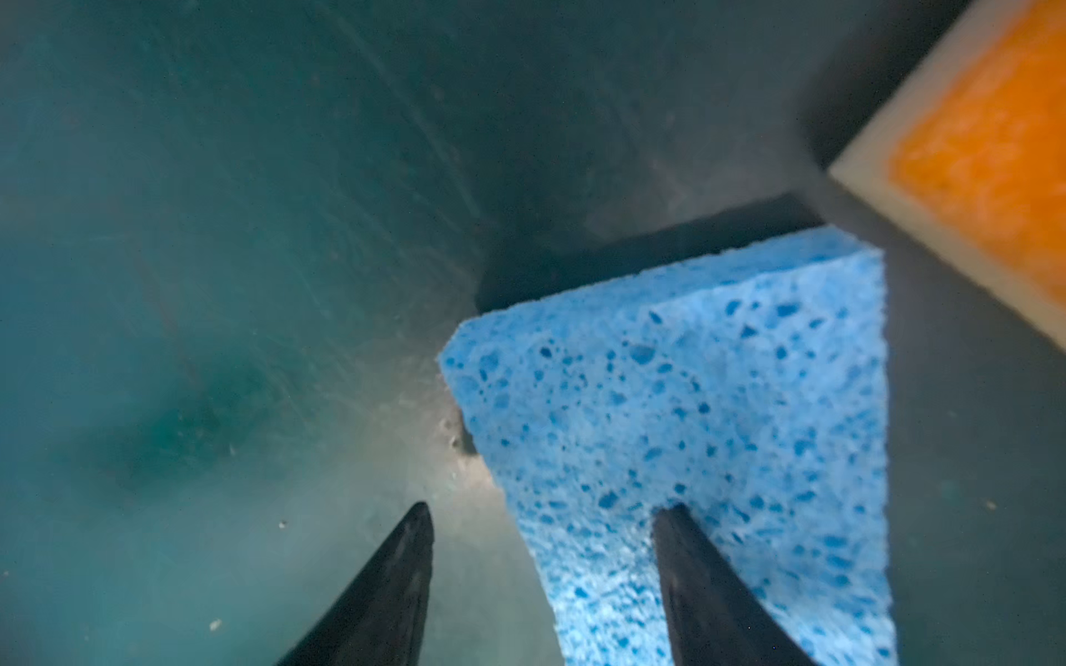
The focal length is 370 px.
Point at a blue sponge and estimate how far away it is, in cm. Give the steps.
Location: (690, 382)
Endpoints: (484, 457), (884, 445)
Size in the image = √((884 - 484)² + (457 - 445)²) = 400 px
True size ≈ 7.8 cm
Distance from the camera = focal length · true size / size in the image = 370 · 7.8 / 400 = 7.2 cm
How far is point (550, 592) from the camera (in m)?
0.098
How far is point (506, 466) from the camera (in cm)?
8.5
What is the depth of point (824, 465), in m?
0.071
